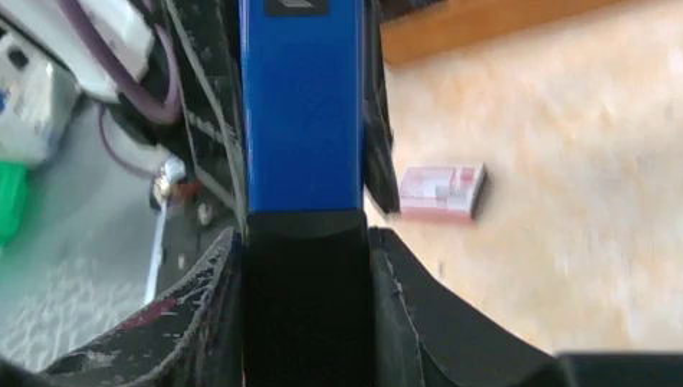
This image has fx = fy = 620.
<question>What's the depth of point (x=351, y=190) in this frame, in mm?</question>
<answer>127</answer>
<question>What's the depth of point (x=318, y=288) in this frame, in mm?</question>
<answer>127</answer>
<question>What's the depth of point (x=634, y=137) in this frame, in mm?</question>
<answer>386</answer>
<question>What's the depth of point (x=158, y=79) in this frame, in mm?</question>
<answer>553</answer>
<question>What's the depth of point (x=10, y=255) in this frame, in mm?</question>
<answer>855</answer>
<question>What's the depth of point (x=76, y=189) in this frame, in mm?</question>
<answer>844</answer>
